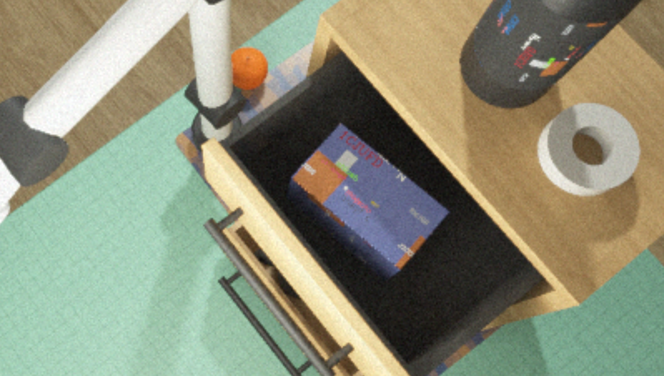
Input: Work out how much farther the spot at <74, 40> lies from the camera than the box seen at <365, 202> does.
Output: 141.8 cm
Input: How much farther away does the spot at <280, 295> sit than the spot at <80, 55>?
Output: 34.7 cm
Input: What's the z-distance of the spot at <525, 69> from the camera?
Output: 59.3 cm
Input: Depth to the spot at <325, 285>, please.
Output: 62.8 cm
Input: From the camera's viewpoint, is the spot at <285, 69> closer in than the spot at <376, 188>? Reply YES or NO.
Output: NO
Input: For the log: distance between the spot at <285, 69> and the box seen at <365, 202>?
Output: 56.9 cm
